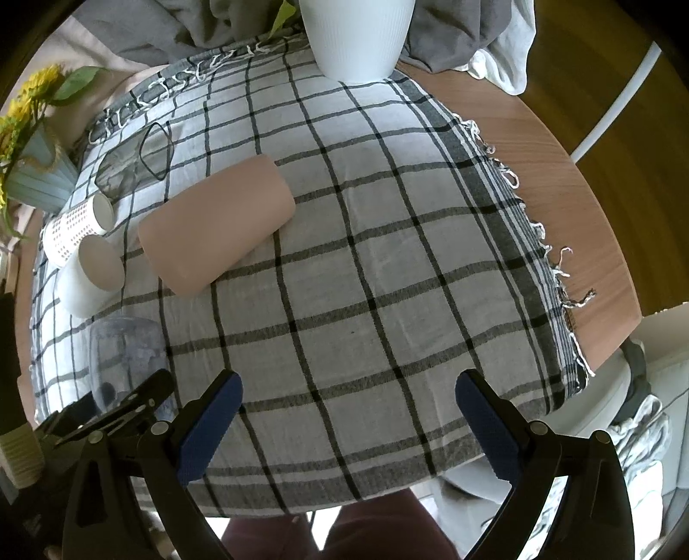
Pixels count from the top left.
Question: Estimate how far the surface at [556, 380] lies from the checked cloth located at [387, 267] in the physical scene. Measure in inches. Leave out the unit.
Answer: 7.3

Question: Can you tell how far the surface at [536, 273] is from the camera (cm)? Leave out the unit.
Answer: 19.9

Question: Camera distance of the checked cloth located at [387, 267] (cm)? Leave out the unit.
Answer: 20.3

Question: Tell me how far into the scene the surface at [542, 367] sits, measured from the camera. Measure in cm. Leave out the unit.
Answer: 17.9

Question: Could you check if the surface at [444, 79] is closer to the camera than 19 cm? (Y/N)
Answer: N

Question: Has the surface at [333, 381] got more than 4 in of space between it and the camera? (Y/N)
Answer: Y

